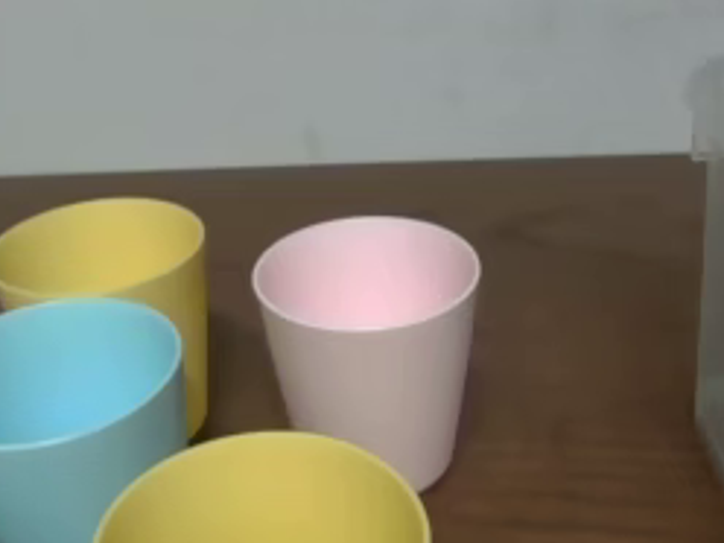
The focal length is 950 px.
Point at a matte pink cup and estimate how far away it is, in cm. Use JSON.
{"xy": [363, 278], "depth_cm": 35.3}
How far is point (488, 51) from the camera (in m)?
0.572
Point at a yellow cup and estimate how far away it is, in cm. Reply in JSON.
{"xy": [267, 535], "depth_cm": 25.3}
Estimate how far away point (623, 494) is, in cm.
34.6
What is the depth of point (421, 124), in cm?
59.9
